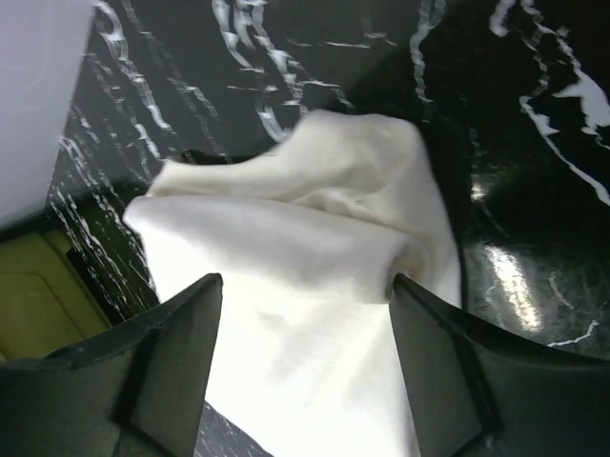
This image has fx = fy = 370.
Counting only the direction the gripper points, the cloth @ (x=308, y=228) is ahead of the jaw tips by 0.8 in.
